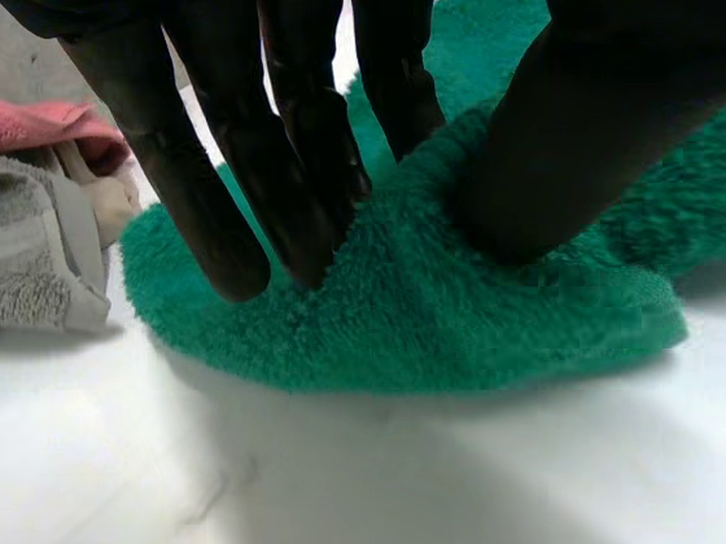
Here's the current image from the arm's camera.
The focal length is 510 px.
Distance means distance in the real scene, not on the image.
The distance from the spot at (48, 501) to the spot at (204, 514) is 0.07 m.
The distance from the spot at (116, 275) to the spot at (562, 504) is 0.25 m.
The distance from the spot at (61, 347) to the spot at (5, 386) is 0.03 m.
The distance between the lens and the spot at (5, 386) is 0.24 m.
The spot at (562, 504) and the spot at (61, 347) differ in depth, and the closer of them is the spot at (562, 504).
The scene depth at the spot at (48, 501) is 0.19 m.
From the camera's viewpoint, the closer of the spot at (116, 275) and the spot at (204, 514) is the spot at (204, 514).
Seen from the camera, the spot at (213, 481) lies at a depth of 0.18 m.
